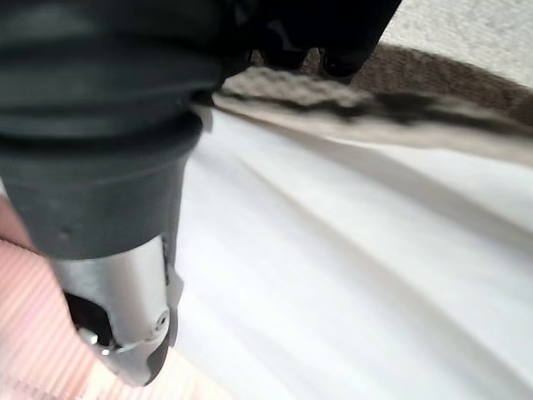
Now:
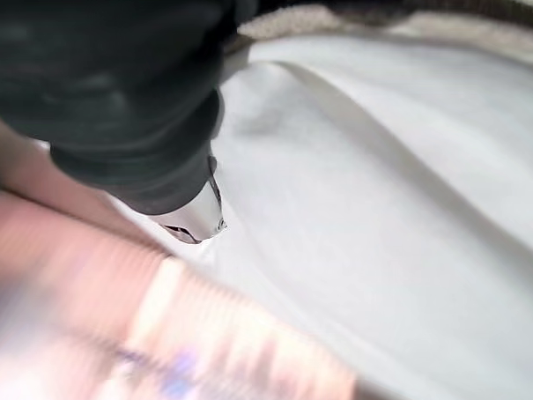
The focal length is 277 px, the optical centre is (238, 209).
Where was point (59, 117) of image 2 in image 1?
on the gripper
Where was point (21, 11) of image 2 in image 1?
on the gripper
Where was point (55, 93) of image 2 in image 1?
on the gripper
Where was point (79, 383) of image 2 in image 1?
out of view
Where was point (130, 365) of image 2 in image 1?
out of view
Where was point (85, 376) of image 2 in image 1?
out of view
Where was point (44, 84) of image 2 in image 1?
on the gripper
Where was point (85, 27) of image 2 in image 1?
on the gripper
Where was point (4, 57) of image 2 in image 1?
on the gripper
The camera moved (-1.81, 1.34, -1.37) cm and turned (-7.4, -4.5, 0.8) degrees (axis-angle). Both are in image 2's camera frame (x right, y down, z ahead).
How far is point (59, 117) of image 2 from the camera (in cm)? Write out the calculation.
Match in image 1: it moves with the camera, so can't triangulate
Depth ≈ 7.8 cm
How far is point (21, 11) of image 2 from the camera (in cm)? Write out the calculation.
Match in image 1: it moves with the camera, so can't triangulate
Depth ≈ 5.5 cm
